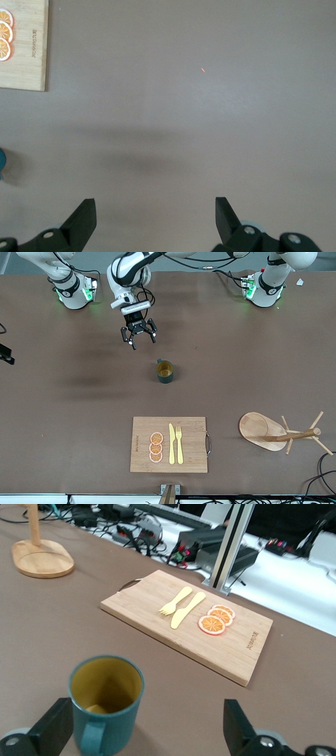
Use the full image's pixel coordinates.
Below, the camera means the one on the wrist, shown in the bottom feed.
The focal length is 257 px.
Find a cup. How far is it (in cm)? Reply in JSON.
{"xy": [106, 705], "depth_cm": 36.2}
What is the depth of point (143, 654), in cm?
46.0
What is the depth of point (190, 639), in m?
0.50
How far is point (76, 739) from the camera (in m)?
0.31
